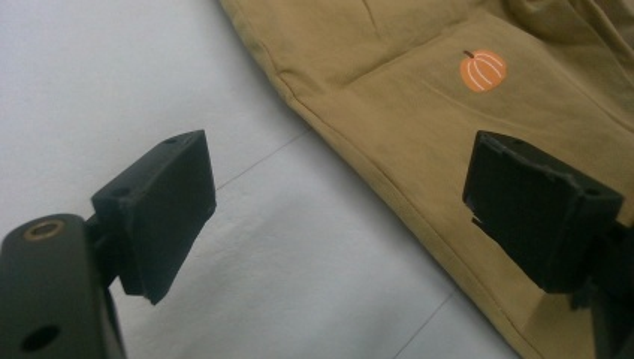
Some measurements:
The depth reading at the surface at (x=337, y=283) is one hundred twenty-five millimetres.
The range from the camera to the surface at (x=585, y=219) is sixty-six millimetres.
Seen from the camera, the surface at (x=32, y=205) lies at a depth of one hundred twenty-five millimetres.
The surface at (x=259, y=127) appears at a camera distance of one hundred fifty-one millimetres.
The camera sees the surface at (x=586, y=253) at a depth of sixty-nine millimetres.
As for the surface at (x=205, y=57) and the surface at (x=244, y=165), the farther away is the surface at (x=205, y=57).
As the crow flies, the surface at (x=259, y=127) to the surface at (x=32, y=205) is ninety-four millimetres.
